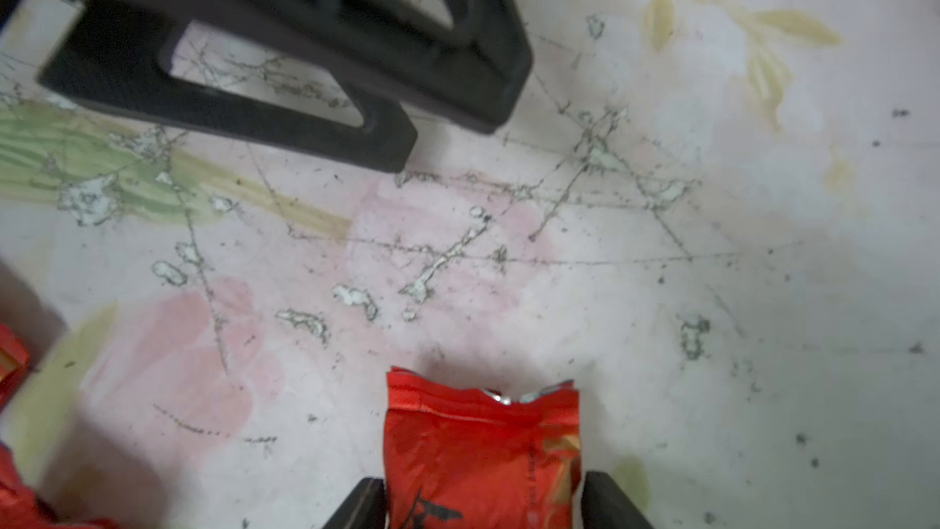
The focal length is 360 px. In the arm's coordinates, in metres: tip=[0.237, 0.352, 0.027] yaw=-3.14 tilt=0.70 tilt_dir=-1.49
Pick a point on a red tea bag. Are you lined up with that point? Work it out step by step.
Red tea bag: at (481, 454)
Spot straight below the gripper: (482, 493)
Offset right in the picture ≈ 0.001 m
Offset up in the picture ≈ 0.011 m
Picture right, in the arm's axes = (cos(yaw), sin(yaw)) = (cos(-3.14), sin(-3.14)) = (-1.000, -0.002)
Picture up, in the arm's axes = (-sin(yaw), cos(yaw)) = (0.002, -1.000)
Move = offset right * picture right + offset up * picture up = 0.001 * (-1.000, -0.002) + 0.011 * (0.002, -1.000) = (-0.001, -0.011) m
Goal = tip + move = (0.237, 0.352) + (-0.001, -0.011) = (0.236, 0.341) m
Distance to move = sqrt((-0.001)^2 + (-0.011)^2) = 0.011 m
Lined up (within 0.02 m)? 0.011 < 0.02, so yes
